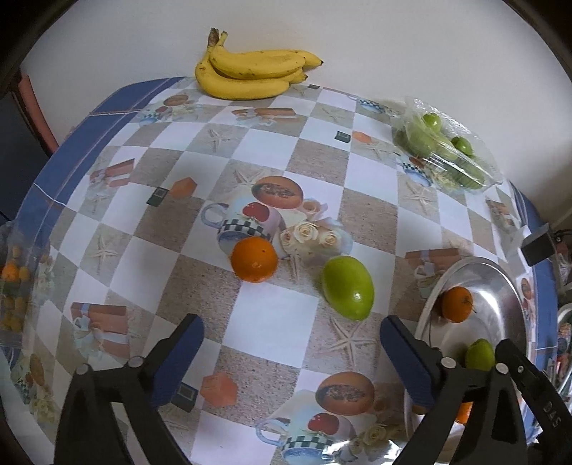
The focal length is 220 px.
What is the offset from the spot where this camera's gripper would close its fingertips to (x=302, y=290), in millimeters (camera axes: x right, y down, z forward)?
(11, -2, 55)

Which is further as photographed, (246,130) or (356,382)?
(246,130)

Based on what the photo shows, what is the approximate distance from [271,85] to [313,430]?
43.8 cm

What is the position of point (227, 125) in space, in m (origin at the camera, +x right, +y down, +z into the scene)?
(-0.086, -0.174, 0.260)

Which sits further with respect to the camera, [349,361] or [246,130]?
[246,130]

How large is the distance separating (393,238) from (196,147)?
260mm

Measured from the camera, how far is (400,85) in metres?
0.283

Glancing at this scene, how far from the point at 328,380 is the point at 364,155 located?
0.849 feet

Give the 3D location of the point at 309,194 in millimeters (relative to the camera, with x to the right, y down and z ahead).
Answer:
(21, -59, 223)

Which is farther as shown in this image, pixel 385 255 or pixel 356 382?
pixel 385 255

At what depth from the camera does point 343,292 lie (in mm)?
156

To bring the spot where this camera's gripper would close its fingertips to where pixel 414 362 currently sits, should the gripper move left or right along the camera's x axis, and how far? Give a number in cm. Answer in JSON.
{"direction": "right", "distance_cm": 5.2}

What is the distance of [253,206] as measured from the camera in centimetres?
21.2

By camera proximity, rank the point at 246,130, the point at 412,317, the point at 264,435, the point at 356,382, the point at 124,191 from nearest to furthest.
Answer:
the point at 264,435 → the point at 356,382 → the point at 412,317 → the point at 124,191 → the point at 246,130

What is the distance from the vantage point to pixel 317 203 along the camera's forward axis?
0.721 feet

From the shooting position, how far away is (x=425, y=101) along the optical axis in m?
0.288

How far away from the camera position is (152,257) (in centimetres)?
18.3

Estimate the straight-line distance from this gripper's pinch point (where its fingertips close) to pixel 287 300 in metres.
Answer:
0.051

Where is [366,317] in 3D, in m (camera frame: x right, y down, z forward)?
(0.062, 0.053, 0.165)

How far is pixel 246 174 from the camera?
0.227m

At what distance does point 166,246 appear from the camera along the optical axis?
18.9 centimetres

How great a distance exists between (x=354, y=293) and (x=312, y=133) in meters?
0.220

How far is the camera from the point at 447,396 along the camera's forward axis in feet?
0.152

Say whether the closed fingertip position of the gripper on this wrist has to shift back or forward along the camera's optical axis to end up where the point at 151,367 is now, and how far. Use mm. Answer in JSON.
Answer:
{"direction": "back", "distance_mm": 69}

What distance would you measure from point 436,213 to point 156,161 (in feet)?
1.200

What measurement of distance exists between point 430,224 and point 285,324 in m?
0.203

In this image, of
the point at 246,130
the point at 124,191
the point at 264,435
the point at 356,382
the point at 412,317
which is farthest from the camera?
the point at 246,130
